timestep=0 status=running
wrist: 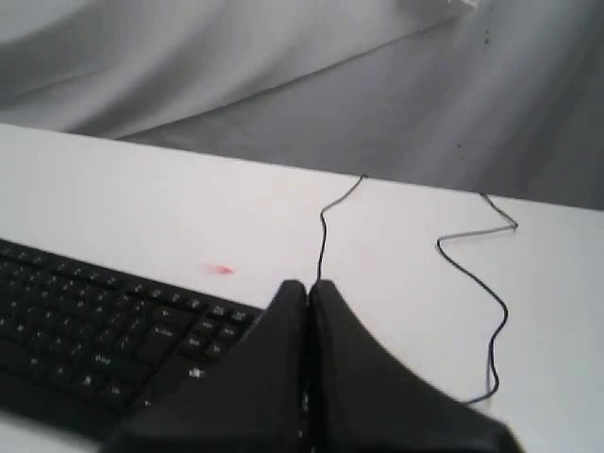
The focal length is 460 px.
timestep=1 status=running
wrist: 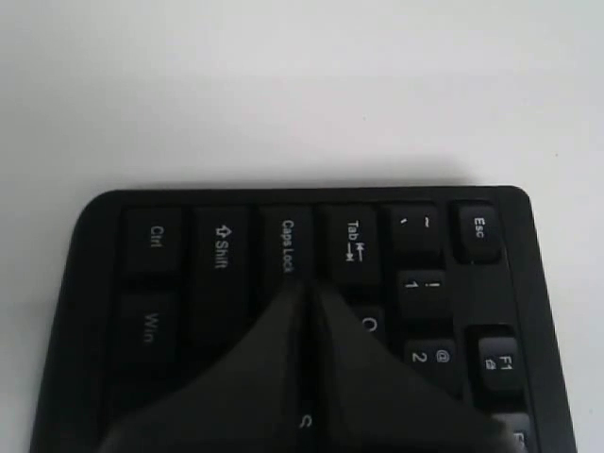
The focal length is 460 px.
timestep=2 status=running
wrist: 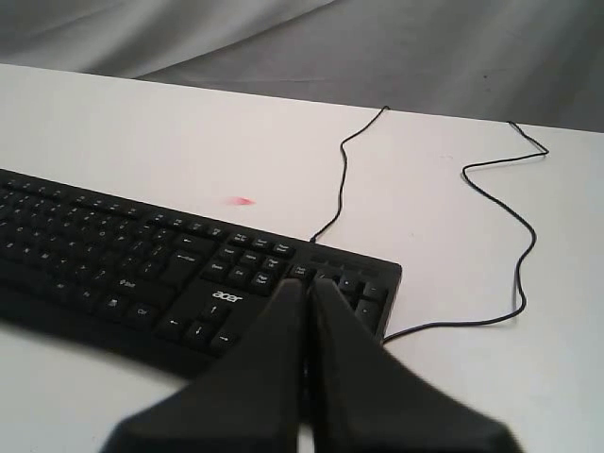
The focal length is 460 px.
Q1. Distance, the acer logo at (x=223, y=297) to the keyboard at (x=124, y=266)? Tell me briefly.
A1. About 86 mm.

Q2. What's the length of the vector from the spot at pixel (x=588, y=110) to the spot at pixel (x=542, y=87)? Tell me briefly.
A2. About 122 mm apart.

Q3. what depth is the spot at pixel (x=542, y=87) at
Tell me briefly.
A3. Maybe 1126 mm.

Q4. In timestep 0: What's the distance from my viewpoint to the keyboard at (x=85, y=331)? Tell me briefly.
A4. Approximately 365 mm.

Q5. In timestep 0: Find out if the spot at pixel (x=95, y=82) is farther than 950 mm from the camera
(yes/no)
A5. Yes.

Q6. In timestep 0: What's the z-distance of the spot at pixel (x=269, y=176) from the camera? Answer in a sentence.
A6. I'd say 715 mm.

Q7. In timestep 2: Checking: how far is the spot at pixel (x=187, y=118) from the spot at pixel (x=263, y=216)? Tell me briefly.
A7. ~268 mm

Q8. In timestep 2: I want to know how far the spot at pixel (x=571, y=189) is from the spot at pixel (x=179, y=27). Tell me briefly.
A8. Just about 1080 mm.

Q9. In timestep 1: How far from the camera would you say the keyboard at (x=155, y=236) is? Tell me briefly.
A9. 133 mm from the camera.

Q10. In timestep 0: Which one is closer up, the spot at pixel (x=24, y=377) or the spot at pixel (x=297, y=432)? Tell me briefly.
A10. The spot at pixel (x=297, y=432).

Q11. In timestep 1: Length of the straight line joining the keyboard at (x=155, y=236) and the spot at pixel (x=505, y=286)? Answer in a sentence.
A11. They're about 102 mm apart.

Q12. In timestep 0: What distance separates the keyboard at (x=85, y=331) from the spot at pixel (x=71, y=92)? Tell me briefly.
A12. ~1189 mm

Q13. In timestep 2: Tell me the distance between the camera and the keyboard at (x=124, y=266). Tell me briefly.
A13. About 360 mm from the camera.

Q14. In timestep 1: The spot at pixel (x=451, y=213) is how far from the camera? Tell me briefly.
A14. Estimated at 141 mm.

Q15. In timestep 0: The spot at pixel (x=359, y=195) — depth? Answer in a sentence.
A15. The depth is 663 mm.

